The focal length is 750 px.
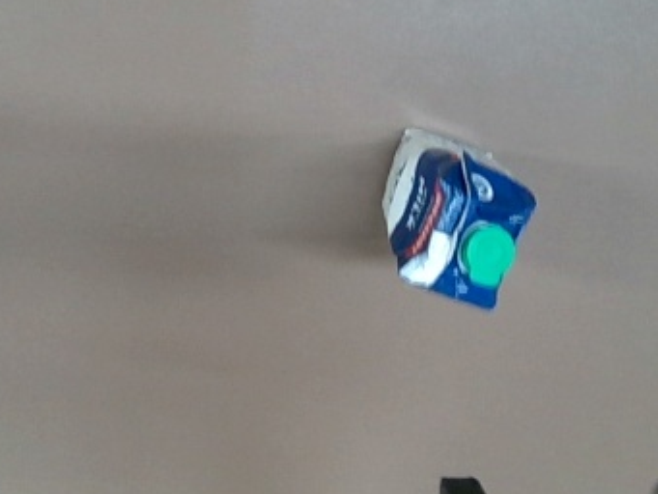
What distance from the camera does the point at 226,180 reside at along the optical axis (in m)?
0.64

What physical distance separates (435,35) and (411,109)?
0.06 metres

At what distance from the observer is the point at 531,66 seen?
0.61 metres

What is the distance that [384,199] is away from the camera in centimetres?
63.3

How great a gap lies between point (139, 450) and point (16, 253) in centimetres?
22.1

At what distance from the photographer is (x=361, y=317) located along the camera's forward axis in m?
0.67

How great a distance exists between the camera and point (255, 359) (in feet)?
2.25

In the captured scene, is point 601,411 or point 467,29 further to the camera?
point 601,411

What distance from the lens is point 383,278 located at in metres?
0.66

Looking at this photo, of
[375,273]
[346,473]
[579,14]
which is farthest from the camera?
[346,473]

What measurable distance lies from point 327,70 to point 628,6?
0.795 ft

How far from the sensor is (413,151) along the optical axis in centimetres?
57.0

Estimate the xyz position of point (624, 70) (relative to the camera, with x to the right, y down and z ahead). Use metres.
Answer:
(0.237, -0.143, 0.614)

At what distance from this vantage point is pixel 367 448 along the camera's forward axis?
70.8cm

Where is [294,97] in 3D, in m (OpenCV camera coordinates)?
(-0.030, -0.125, 0.621)

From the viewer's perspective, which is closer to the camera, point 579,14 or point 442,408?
point 579,14

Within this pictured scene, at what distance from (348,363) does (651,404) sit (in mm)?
272

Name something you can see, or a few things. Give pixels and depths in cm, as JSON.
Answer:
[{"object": "carton", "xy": [458, 219], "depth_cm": 44.5}]
